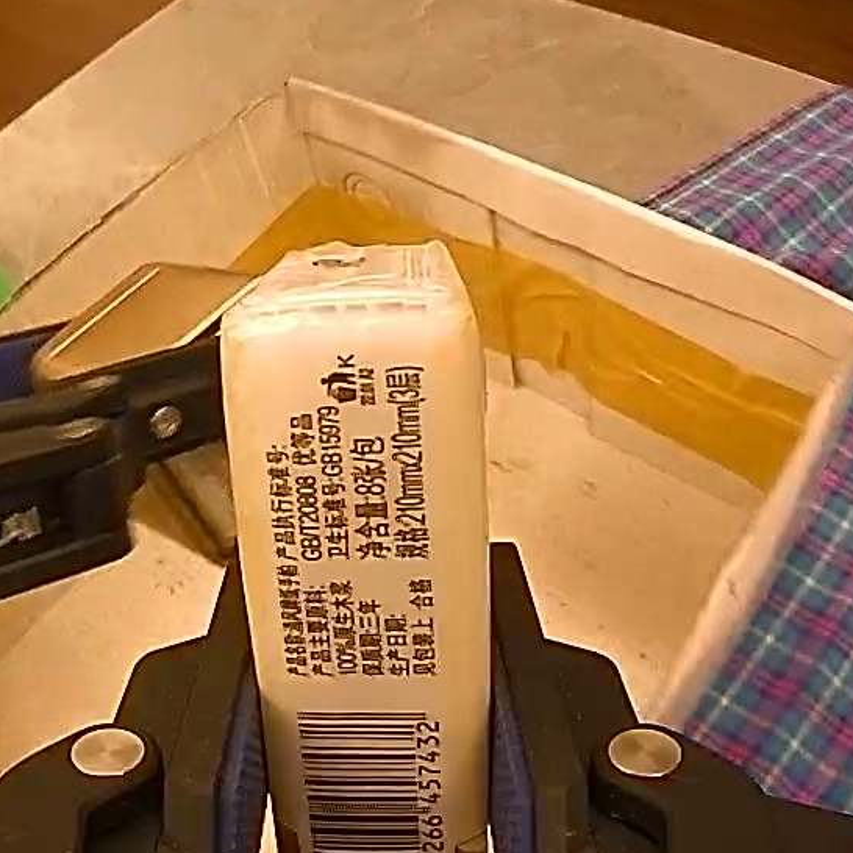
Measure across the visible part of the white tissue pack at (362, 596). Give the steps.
True size ≈ 2.3 cm
Edges: (245, 608), (491, 583)
Size in pixels = √((491 − 245)² + (608 − 583)²) = 247 px
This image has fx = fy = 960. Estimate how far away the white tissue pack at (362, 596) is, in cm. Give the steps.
Depth = focal length × true size / size in pixels = 960 × 2.3 / 247 = 8.9 cm
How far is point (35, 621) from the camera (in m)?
0.356
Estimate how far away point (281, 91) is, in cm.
35.3
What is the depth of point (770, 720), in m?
0.277
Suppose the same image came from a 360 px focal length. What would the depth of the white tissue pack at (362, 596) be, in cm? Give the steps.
Depth = focal length × true size / size in pixels = 360 × 2.3 / 247 = 3.4 cm
